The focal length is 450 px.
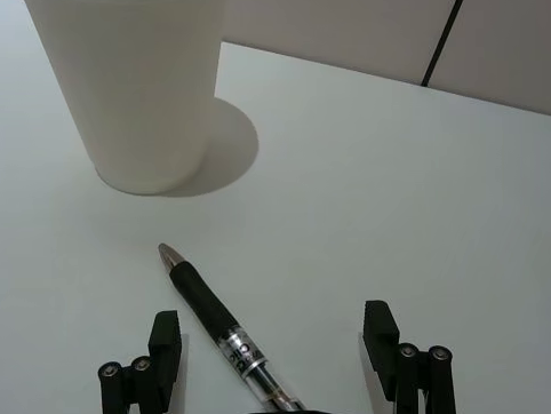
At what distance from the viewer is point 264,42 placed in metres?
0.348

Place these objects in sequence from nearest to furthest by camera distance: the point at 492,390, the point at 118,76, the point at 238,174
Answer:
the point at 118,76 → the point at 492,390 → the point at 238,174

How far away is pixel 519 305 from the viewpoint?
232 mm

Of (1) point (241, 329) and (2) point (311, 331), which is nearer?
(1) point (241, 329)

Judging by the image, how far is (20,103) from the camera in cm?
28.4

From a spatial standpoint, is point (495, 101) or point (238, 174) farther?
point (495, 101)

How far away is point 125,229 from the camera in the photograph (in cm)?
23.5

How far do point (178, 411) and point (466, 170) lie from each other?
216 millimetres

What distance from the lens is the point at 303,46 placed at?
34.2 centimetres

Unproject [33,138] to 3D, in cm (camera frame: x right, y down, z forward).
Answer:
(-14.7, -4.1, 26.6)

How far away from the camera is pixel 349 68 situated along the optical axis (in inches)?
13.61

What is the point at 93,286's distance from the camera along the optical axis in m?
0.216

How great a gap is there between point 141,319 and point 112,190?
0.078 meters

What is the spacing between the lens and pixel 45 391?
187 millimetres

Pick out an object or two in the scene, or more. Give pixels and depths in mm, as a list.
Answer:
- slim black ballpoint pen (224,332): 188 mm

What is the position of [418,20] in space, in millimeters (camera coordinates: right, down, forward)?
(99, -129, 308)

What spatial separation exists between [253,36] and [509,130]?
199mm

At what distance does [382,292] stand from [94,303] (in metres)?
0.140
